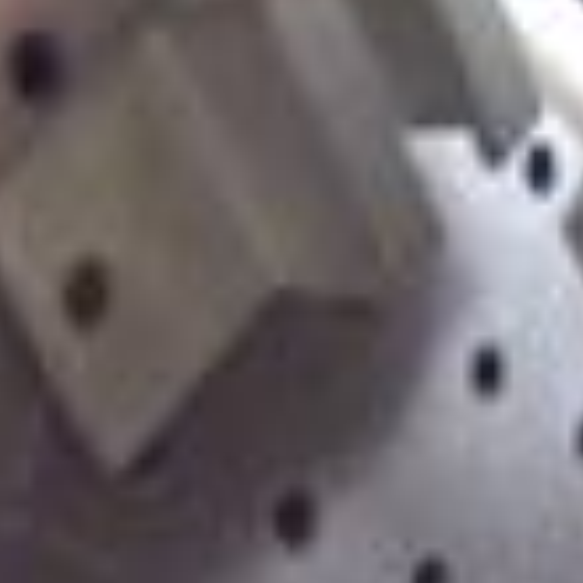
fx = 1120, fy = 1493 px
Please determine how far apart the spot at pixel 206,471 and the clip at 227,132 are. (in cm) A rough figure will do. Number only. 3
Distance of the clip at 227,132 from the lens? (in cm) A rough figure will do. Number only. 13
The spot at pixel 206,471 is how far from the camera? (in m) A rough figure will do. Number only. 0.14
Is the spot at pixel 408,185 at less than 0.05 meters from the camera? no
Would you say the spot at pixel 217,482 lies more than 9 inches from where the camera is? no
